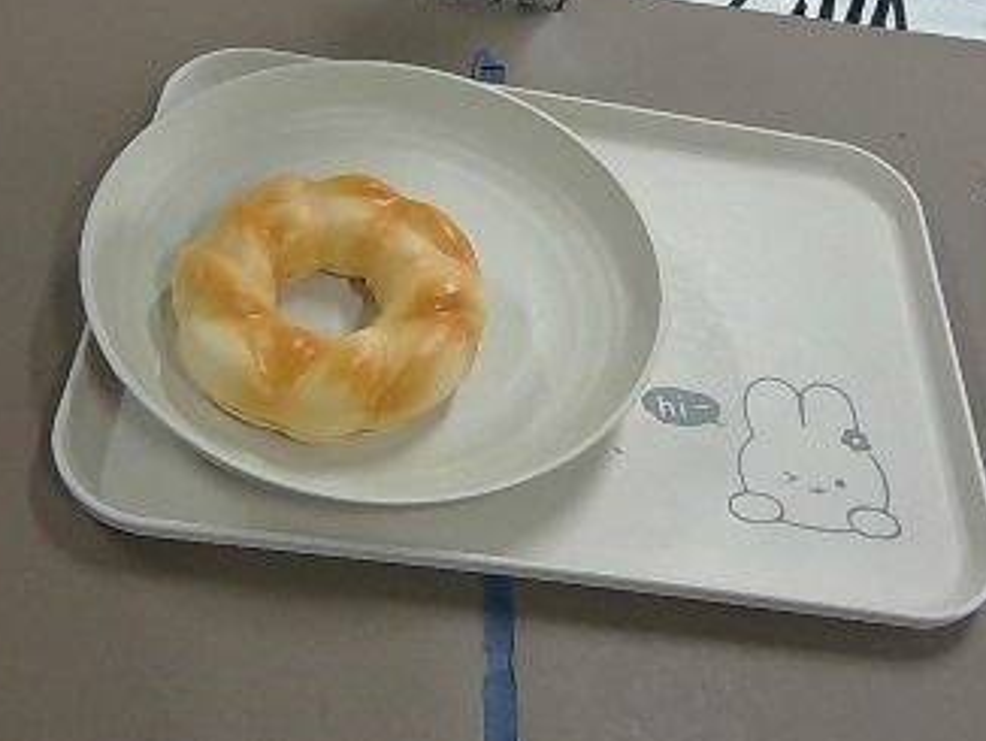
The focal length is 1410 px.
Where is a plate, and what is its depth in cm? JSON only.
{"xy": [570, 264], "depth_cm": 52.3}
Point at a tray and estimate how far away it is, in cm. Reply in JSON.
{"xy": [790, 464], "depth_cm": 48.7}
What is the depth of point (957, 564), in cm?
47.1
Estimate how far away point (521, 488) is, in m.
0.456
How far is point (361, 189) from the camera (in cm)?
49.4
